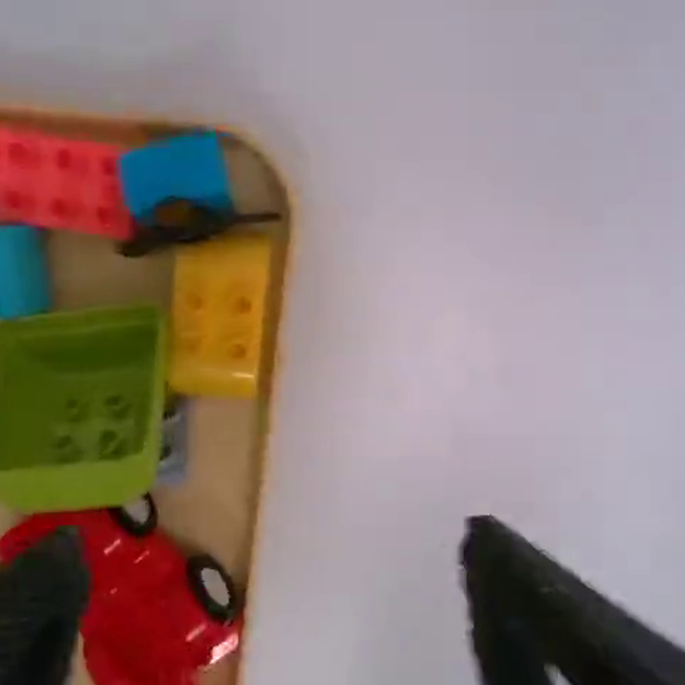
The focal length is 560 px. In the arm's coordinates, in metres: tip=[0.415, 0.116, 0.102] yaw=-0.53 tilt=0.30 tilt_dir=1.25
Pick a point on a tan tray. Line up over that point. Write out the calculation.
Tan tray: at (259, 423)
Where the gripper would land: (296, 385)
Gap right in the image ≈ -0.015 m
Gap up in the image ≈ -0.014 m
Image right, in the arm's axes = (cos(yaw), sin(yaw)) = (cos(-0.53), sin(-0.53)) = (0.863, -0.506)
Image up, in the arm's axes = (-sin(yaw), cos(yaw)) = (0.506, 0.863)
Move = gap right × image right + gap up × image up = -0.015 × (0.863, -0.506) + (-0.014) × (0.506, 0.863) = (-0.020, -0.004) m
Target = tip + move = (0.415, 0.116) + (-0.020, -0.004) = (0.395, 0.112) m
Distance to move = √((-0.020)² + (-0.004)²) = 0.02040 m
Lined up before the move (within 0.02 m)? 0.02040 ≥ 0.02, so no
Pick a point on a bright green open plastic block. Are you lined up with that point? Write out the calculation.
Bright green open plastic block: at (62, 406)
Where the gripper would land: (296, 385)
Gap right in the image ≈ -0.080 m
Gap up in the image ≈ 0.000 m
Image right, in the arm's axes = (cos(yaw), sin(yaw)) = (cos(-0.53), sin(-0.53)) = (0.863, -0.506)
Image up, in the arm's axes = (-sin(yaw), cos(yaw)) = (0.506, 0.863)
Move = gap right × image right + gap up × image up = -0.080 × (0.863, -0.506) + 0.000 × (0.506, 0.863) = (-0.069, 0.040) m
Target = tip + move = (0.415, 0.116) + (-0.069, 0.040) = (0.346, 0.156) m
Distance to move = √((-0.069)² + 0.040²) = 0.080 m
Lined up (within 0.02 m)? 0.080 ≥ 0.02, so no
